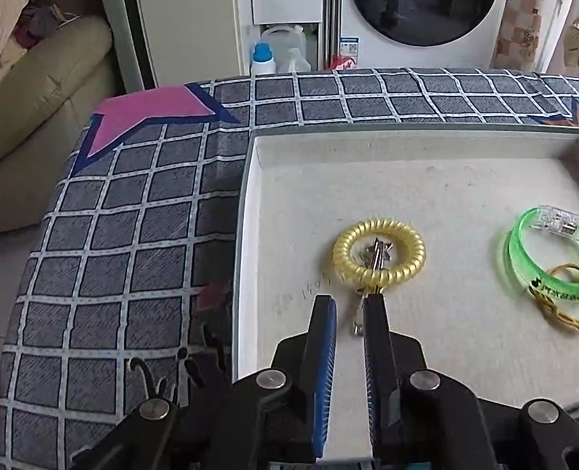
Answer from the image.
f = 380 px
Pixel (x=452, y=343) is how far from the camera? No need to be exact.
approx. 19 centimeters

Find how much deeper pixel (x=463, y=217) is than pixel (x=83, y=369) in this image. No need to be exact.
approx. 4 centimeters

What is the direct line distance between pixel (x=25, y=168) and pixel (x=528, y=342)? No need to be exact.
approx. 97 centimeters

Give me the depth of pixel (x=274, y=112). No need to be exact.
approx. 33 centimeters

How much larger is the depth of pixel (x=25, y=168) than that of pixel (x=528, y=342)? No need to be exact.
approx. 55 centimeters

